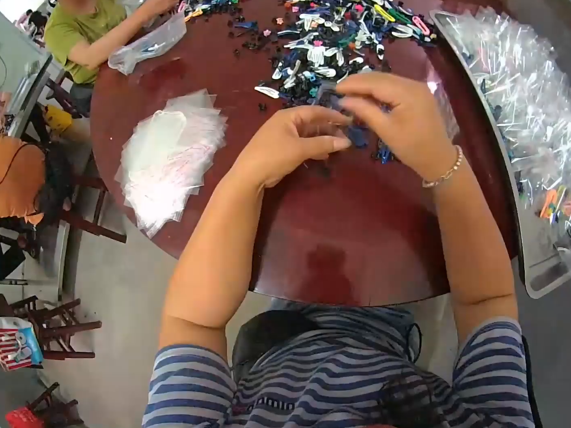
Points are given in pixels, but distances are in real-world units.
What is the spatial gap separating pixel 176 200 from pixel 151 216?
5.1cm

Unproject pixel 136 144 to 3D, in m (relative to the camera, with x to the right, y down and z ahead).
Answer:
(-0.266, -0.122, 0.377)

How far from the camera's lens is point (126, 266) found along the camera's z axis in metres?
1.154

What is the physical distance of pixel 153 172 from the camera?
362mm

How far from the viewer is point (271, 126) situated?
0.861 ft

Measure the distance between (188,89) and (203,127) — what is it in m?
0.122

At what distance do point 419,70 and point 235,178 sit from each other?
454 millimetres

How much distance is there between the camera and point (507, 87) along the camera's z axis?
11.16 inches

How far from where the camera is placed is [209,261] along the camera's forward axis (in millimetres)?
273

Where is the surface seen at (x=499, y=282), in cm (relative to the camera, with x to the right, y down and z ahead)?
(25.9, 8.4, 21.2)

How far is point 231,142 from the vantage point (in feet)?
1.204

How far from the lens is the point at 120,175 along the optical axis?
379 mm

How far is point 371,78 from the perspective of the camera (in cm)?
19.7

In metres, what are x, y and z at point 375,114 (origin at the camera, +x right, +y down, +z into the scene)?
(0.081, -0.090, 0.204)

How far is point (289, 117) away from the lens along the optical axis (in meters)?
0.262
